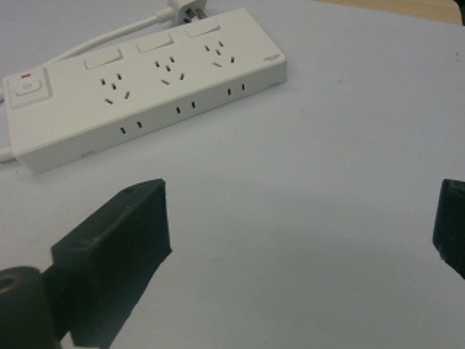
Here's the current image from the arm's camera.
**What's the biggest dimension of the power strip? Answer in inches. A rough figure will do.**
8

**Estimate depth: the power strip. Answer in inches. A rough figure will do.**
9

